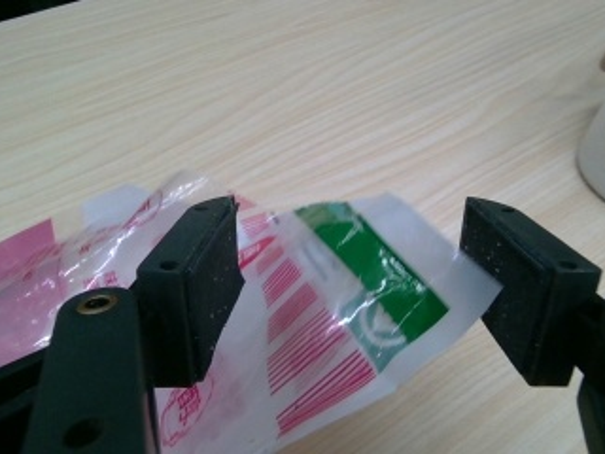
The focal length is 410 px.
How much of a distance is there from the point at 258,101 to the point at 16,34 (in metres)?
0.25

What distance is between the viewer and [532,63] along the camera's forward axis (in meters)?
0.28

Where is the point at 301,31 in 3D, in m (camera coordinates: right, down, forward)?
(0.000, -0.159, 0.334)

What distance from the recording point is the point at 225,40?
1.095ft

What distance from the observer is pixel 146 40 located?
343 millimetres

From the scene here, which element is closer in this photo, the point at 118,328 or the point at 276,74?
the point at 118,328

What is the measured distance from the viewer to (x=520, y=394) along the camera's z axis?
0.16m

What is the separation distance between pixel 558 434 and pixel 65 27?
0.45 m

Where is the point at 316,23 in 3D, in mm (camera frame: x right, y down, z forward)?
(12, -169, 341)

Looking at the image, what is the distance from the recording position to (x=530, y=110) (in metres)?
0.25

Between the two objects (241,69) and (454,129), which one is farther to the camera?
(241,69)

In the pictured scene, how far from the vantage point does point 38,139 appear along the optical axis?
0.901ft

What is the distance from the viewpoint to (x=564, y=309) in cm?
7.0

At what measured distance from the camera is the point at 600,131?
199 mm

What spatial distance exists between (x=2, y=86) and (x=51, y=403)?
352 mm

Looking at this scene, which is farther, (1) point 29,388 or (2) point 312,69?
(2) point 312,69

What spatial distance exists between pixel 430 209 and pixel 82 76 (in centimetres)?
27.6
